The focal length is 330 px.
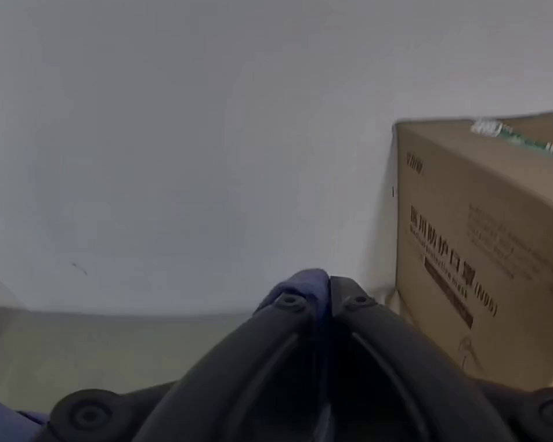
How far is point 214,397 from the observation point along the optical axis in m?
0.06

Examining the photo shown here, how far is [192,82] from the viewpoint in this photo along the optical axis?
68.7 centimetres

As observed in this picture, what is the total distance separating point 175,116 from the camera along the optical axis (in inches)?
28.31

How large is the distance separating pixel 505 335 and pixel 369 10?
0.71 meters

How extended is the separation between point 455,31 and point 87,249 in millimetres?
1150

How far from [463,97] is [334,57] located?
352mm

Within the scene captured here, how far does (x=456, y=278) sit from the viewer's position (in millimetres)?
557

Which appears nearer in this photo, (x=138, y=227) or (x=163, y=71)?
(x=163, y=71)

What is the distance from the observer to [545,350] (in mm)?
310

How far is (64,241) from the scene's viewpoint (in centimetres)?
85.8

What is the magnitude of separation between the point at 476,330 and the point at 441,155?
0.33m

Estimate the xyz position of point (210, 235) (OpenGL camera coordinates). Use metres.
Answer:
(-0.170, -0.041, -0.854)

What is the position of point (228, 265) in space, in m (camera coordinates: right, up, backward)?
(-0.130, -0.122, -0.893)

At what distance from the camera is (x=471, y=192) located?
0.46m

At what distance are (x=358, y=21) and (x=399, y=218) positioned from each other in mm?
520

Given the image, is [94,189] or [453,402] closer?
[453,402]

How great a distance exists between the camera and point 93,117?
0.71 meters

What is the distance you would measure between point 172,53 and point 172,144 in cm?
21.1

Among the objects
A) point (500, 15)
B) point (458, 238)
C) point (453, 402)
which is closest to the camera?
point (453, 402)

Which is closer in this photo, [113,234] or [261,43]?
[261,43]

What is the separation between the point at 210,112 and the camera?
719 millimetres

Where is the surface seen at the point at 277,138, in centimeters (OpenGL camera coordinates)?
(0.0, 19.0, -75.2)

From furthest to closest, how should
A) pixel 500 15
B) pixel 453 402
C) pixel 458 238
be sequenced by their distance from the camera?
1. pixel 500 15
2. pixel 458 238
3. pixel 453 402
